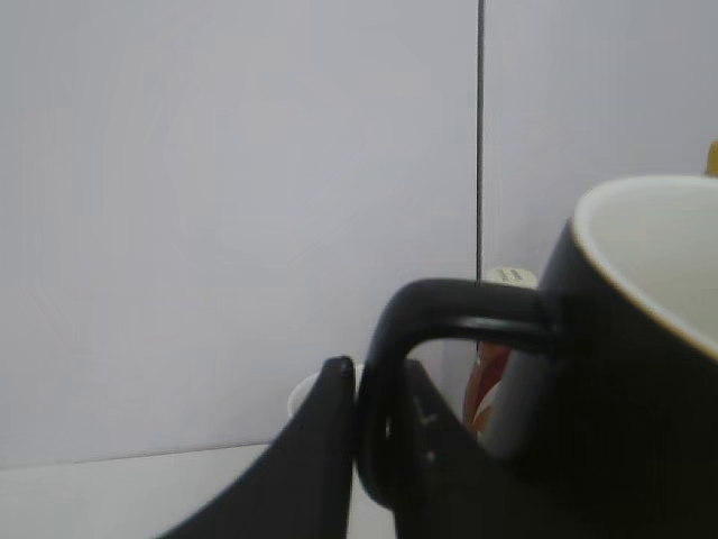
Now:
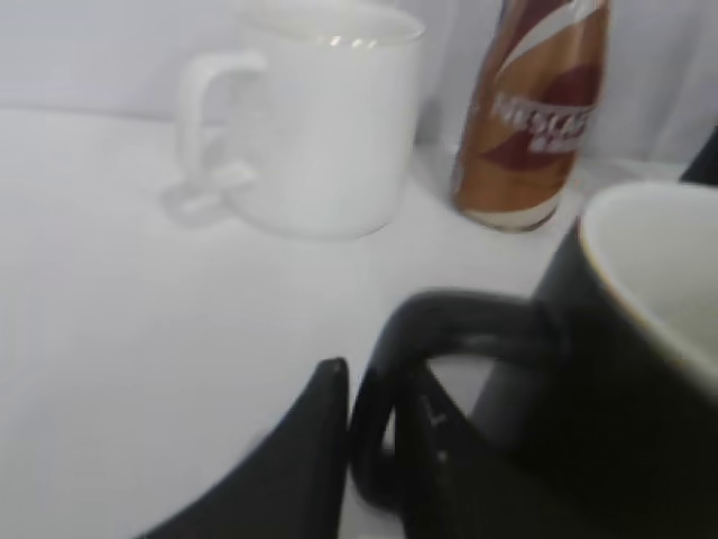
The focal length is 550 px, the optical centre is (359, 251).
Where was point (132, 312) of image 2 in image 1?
out of view
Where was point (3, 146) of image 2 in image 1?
[132, 504]
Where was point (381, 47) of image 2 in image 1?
hidden
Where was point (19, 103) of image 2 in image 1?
[136, 452]
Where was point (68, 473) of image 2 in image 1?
out of view
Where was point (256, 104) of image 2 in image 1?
hidden
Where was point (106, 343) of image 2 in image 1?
out of view
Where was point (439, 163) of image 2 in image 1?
hidden
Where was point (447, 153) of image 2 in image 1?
hidden
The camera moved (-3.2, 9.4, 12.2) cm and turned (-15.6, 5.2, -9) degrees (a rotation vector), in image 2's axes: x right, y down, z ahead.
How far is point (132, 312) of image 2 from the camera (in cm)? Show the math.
In image 1: out of view, so can't triangulate
Depth ~ 19.6 cm
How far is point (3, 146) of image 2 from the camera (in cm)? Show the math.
In image 1: (132, 504)
Lens distortion: small
Without the rotation = (132, 504) rotated by (15.6, -5.2, 9) degrees = (66, 307)
Parallax in y = 307 - 146 = 161 px
Pixels from centre = 307 - 251 = 56 px
Depth = (focal length * move down - pixels from centre * move ahead) / parallax = (550 * 9.4 - 56 * 12.2) / 161 = (5170 - 683.2) / 161 = 4486.8 / 161 = 27.9 cm
